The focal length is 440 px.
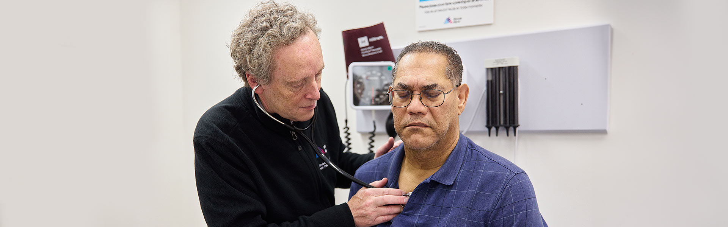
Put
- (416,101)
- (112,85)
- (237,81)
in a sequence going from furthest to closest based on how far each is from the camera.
1. (237,81)
2. (112,85)
3. (416,101)

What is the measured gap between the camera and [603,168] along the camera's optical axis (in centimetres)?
161

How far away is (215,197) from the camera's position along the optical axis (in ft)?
3.93

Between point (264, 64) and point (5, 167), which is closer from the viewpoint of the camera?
point (264, 64)

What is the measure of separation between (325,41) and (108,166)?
1.08 meters

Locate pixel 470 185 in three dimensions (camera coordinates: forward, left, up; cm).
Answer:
(114, -28, -19)

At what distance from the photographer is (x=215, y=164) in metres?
1.21

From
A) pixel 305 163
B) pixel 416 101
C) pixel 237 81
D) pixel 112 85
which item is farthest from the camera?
pixel 237 81

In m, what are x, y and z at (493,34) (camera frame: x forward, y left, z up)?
(1.77, -0.52, 0.32)

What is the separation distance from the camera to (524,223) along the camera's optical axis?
102 cm

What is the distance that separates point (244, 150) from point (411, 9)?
102 centimetres

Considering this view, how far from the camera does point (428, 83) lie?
1.14 meters

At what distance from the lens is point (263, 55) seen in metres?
1.17

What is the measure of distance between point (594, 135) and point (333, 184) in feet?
3.22

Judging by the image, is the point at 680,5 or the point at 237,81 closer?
the point at 680,5

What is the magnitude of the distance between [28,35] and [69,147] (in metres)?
0.43

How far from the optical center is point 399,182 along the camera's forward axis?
1331mm

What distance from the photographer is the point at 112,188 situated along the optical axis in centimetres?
182

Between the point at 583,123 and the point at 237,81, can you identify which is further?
the point at 237,81

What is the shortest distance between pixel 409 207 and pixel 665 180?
3.23 feet

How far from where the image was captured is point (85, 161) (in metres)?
1.71

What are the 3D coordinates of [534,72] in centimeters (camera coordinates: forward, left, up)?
(168, -65, 16)

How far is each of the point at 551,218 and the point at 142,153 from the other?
1.79 meters
